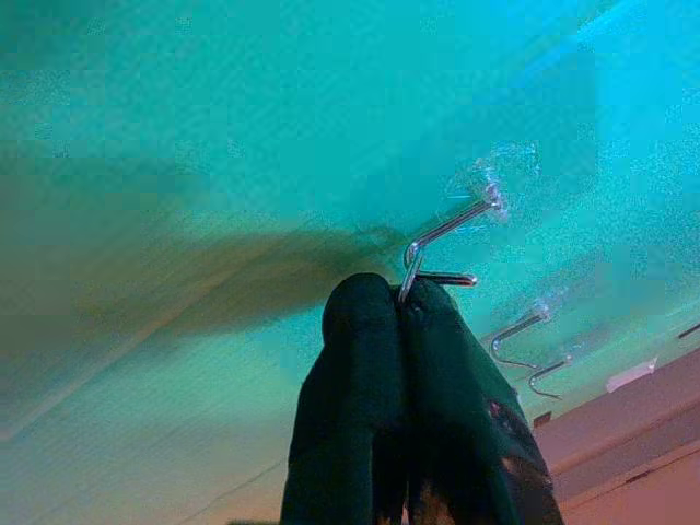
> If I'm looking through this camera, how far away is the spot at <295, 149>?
~75 mm.
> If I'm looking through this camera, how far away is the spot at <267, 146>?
~73 mm.
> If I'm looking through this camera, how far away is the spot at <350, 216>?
~90 mm.
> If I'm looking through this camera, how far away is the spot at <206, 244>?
~84 mm.
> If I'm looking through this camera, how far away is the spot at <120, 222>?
~74 mm.
